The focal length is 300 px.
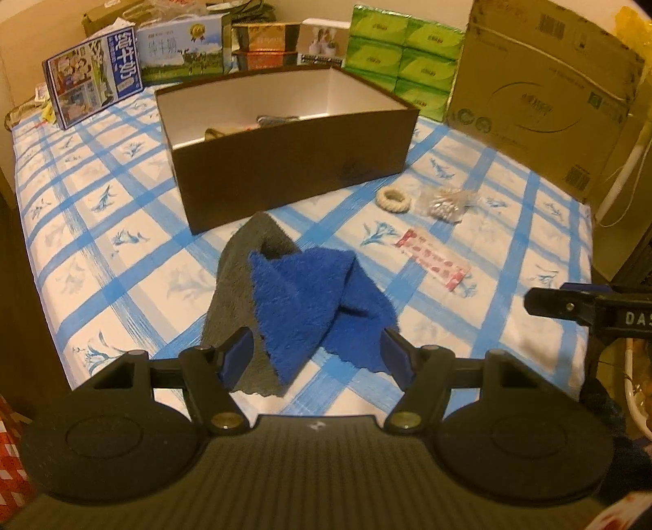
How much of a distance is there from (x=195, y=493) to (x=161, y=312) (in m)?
0.275

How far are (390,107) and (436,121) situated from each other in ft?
0.964

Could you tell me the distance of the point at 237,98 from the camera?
47.1cm

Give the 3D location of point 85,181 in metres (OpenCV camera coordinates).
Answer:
(-0.405, -0.136, 0.406)

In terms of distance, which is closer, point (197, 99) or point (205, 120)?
point (197, 99)

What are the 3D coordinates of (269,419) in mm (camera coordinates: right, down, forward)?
(-11, 36, 60)

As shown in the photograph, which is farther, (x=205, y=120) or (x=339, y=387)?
(x=205, y=120)

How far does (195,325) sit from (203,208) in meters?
0.134

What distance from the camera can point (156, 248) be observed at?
328 mm

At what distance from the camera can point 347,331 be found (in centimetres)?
27.6

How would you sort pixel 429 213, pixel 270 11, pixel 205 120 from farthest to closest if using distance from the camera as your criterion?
pixel 270 11, pixel 205 120, pixel 429 213

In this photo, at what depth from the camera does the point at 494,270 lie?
34.9 cm

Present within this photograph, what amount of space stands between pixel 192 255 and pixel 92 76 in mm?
699

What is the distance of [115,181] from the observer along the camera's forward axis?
16.00 inches

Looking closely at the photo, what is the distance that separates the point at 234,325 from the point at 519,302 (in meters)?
0.332

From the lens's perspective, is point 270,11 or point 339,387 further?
point 270,11

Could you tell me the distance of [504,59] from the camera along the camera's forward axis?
44.0cm

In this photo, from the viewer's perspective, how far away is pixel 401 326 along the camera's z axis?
0.291m

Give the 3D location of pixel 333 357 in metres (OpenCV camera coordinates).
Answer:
(0.016, 0.089, 0.266)

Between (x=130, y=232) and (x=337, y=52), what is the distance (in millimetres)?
629

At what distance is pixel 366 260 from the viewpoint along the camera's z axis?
34.3 cm

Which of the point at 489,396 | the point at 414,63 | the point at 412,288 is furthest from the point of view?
the point at 414,63

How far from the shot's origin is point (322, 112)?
586 millimetres
